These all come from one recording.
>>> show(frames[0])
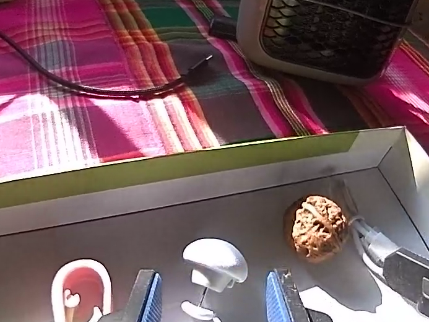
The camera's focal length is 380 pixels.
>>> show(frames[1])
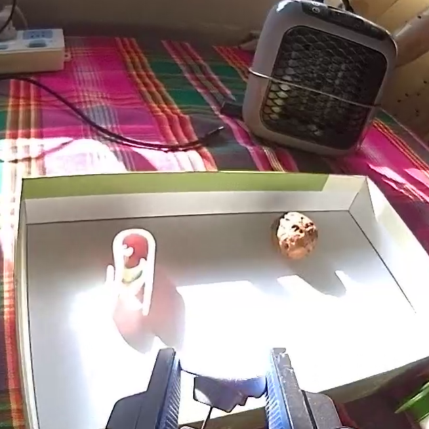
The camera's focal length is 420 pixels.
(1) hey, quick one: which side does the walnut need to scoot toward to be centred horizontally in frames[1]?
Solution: left
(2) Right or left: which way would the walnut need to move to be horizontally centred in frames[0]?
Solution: left
